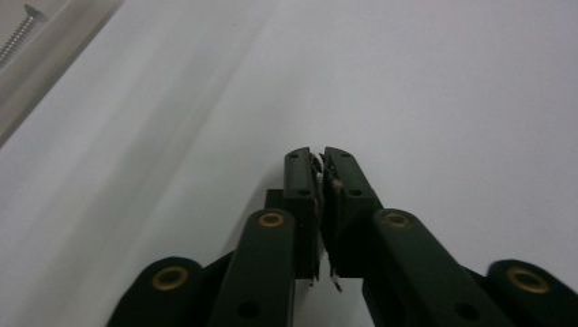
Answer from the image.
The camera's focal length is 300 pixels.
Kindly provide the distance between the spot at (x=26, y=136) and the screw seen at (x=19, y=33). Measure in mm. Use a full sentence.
The Euclidean distance from the spot at (x=26, y=136) to the screw seen at (x=19, y=33) measures 52 millimeters.

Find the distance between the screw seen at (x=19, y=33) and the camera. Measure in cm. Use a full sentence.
From the lens, the screw seen at (x=19, y=33) is about 12.9 centimeters away.

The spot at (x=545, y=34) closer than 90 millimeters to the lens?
No

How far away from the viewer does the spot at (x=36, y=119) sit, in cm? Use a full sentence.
The spot at (x=36, y=119) is at a depth of 11.6 centimeters.

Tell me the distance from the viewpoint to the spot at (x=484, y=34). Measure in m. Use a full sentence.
Seen from the camera, the spot at (x=484, y=34) lies at a depth of 0.140 meters.

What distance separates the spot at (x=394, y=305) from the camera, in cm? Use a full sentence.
The z-distance from the camera to the spot at (x=394, y=305) is 6.2 centimeters.

